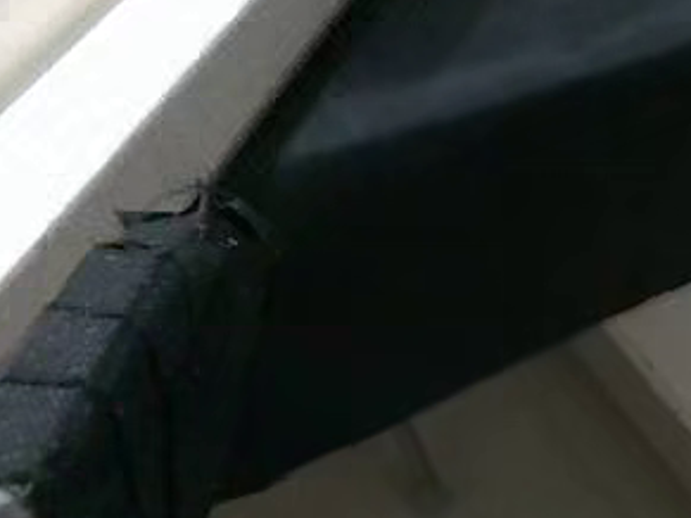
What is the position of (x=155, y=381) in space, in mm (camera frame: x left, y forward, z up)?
(14, 79, -9)

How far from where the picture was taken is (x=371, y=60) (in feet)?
0.71

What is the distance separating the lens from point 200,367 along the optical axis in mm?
88

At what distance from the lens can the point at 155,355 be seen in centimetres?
7.9

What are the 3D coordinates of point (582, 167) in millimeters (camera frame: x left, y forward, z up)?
(-61, 242, 23)

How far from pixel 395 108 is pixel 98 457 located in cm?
14.8

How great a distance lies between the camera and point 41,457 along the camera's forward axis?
0.222ft

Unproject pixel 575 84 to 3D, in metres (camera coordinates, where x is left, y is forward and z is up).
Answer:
(-0.056, 0.227, 0.042)

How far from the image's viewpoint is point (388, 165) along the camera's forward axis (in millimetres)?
211

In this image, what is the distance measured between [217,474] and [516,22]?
0.17 m

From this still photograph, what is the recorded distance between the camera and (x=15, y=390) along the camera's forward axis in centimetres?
7.4

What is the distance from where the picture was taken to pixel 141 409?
77mm

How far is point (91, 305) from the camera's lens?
8.1cm

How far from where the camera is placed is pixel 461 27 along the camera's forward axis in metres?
0.23
